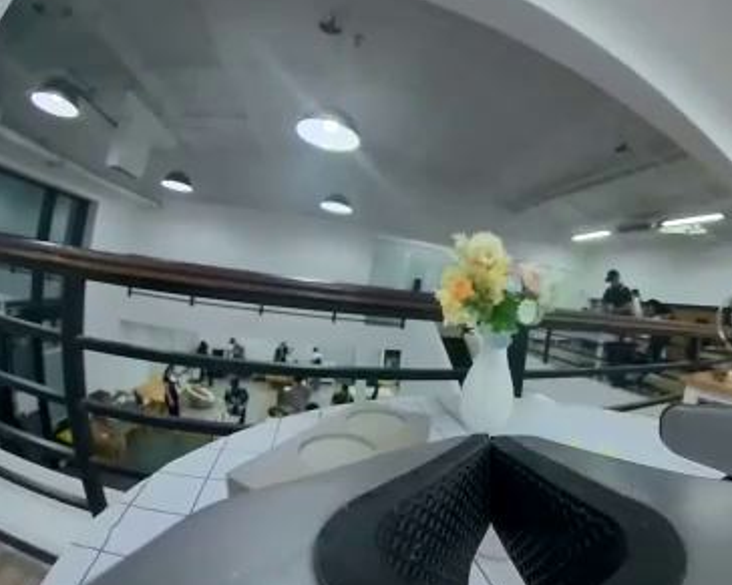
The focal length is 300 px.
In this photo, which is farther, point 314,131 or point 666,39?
point 314,131

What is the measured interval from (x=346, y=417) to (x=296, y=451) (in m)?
0.102

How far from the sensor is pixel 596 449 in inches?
15.27

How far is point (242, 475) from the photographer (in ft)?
0.851

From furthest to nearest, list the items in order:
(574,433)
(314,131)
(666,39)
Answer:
(314,131) > (666,39) > (574,433)

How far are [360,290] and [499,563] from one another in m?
0.672

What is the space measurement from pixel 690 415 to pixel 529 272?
1.423 ft

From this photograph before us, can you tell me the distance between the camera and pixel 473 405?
1.632 ft

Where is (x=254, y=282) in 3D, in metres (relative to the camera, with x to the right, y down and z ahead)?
(-0.276, -0.024, 0.790)

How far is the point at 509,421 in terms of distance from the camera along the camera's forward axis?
534mm

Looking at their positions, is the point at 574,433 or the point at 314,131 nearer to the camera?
the point at 574,433

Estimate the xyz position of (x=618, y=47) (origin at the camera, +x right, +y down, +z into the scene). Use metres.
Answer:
(0.995, -1.132, 0.800)

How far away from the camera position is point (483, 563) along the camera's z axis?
21.0 cm

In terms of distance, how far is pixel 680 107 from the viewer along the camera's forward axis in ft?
2.746

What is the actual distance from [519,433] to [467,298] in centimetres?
28.0

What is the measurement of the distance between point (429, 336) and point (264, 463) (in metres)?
4.585

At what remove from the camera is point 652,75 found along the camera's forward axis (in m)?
0.818

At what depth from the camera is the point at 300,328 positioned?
5949mm

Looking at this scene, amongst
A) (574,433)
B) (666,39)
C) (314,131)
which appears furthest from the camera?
(314,131)

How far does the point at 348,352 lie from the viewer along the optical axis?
609.2cm

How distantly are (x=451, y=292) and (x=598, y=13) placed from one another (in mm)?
1562

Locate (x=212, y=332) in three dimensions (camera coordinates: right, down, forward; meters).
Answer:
(-2.846, 0.718, 5.792)
